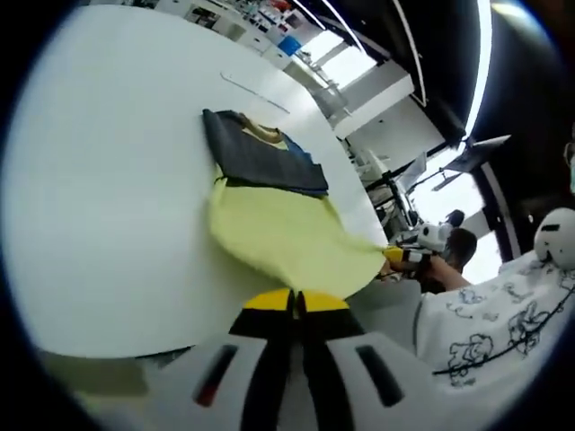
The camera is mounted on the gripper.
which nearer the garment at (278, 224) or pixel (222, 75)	The garment at (278, 224).
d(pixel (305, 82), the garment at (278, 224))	121.4 in.
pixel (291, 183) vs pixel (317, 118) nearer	Pixel (291, 183).
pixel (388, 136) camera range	170.1 in.
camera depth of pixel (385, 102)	143.3 in.
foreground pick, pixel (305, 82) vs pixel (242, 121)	Pixel (242, 121).
